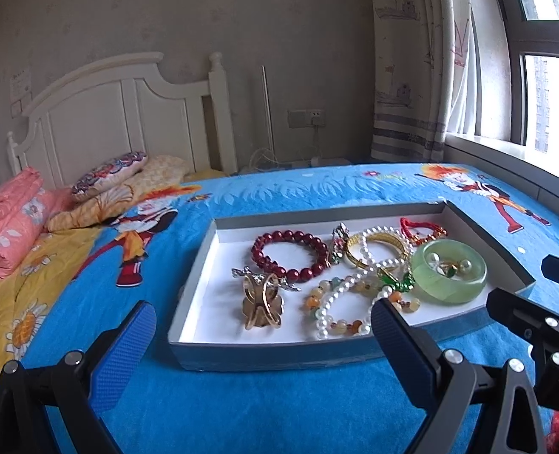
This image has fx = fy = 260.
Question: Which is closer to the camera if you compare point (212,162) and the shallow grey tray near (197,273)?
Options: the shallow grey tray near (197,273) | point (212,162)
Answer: the shallow grey tray near (197,273)

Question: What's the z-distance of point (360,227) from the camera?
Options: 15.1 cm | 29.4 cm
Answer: 29.4 cm

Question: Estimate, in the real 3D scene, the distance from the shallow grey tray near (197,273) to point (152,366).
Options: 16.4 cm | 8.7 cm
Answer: 8.7 cm

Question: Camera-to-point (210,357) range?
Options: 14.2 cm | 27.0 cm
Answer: 14.2 cm

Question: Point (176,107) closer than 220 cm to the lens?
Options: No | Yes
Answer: Yes

